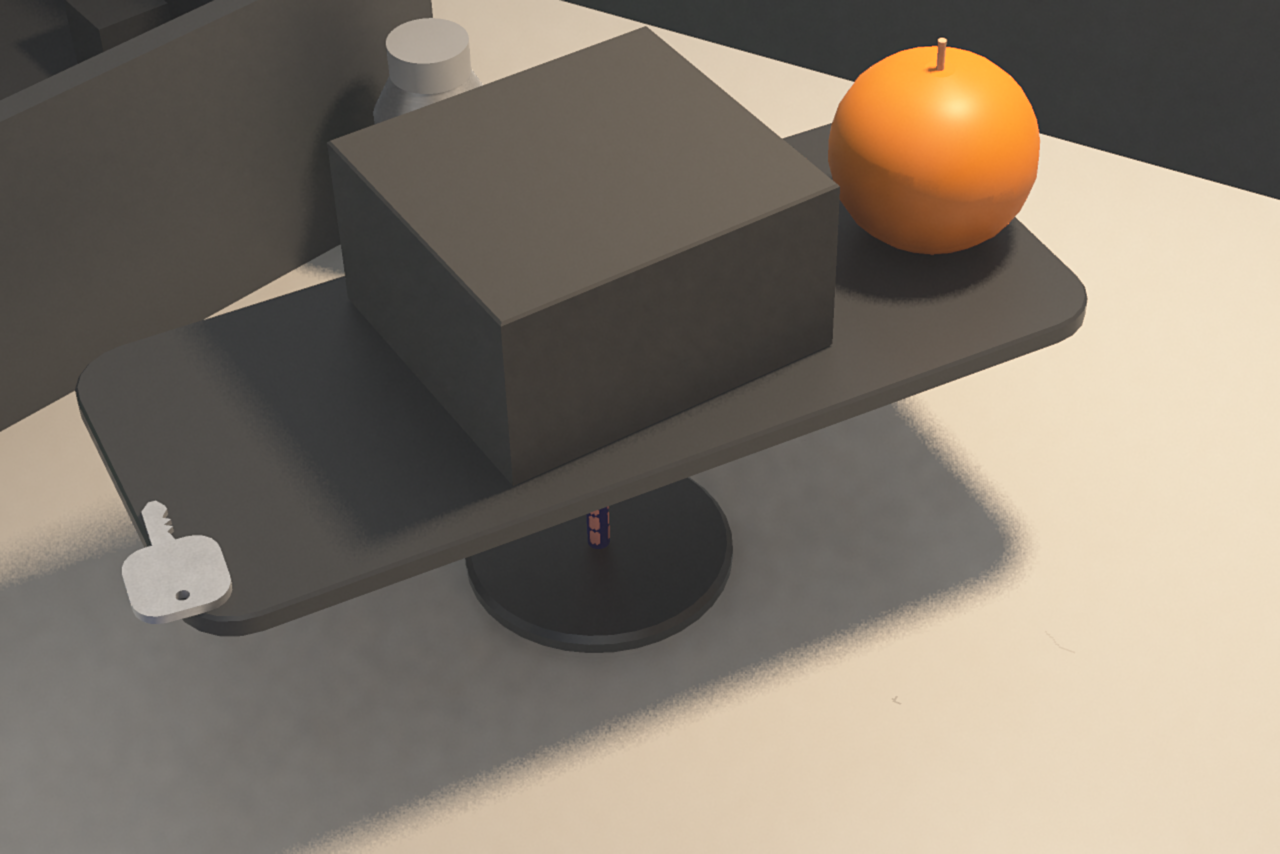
The estimated depth of the box at <585, 248> from the camera is 25.2 in.
Out of the spot at <141, 144> and the key at <174, 573>, the one further from the camera is the spot at <141, 144>.
The spot at <642, 328> appears at a camera distance of 25.6 in.
The range from the camera to the spot at <964, 697> is 28.5 in.
Between the spot at <481, 117> and the spot at <162, 193>, the one closer to the camera is the spot at <481, 117>.
In camera coordinates, the spot at <384, 245> has a depth of 26.5 in.
In camera coordinates, the spot at <841, 848> has a depth of 26.9 in.
